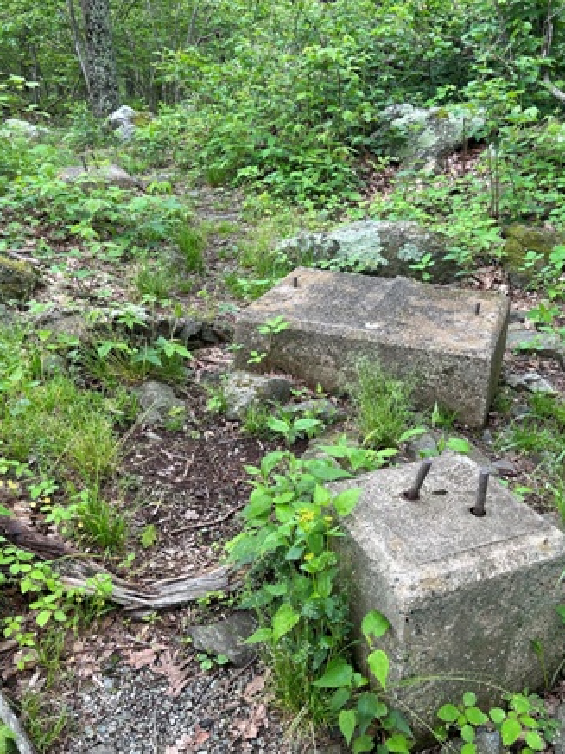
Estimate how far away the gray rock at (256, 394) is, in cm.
371.9
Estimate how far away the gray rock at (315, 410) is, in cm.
359.4
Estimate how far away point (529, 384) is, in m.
4.129
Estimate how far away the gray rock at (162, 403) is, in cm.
366.4
